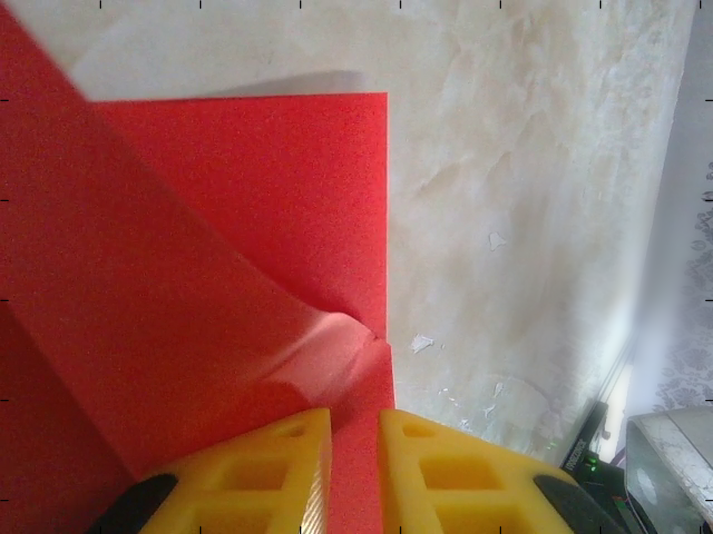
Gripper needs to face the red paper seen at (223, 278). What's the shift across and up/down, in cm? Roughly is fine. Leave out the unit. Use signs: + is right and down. -2, -4
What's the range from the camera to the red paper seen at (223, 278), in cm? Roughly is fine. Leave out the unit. 7
